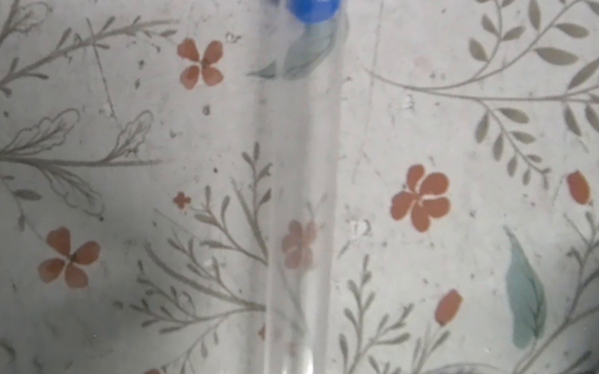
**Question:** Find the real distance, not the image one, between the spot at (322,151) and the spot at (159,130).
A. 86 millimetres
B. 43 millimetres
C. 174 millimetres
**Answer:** B

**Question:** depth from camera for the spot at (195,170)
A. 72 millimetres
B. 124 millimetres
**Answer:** B

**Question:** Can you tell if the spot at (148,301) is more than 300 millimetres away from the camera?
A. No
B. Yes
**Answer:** A

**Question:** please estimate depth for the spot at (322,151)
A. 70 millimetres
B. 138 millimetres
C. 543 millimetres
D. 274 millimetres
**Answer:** B

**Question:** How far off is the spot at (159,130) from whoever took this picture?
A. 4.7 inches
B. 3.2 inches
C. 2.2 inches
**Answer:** A

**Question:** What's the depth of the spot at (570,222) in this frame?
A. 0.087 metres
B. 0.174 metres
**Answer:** B

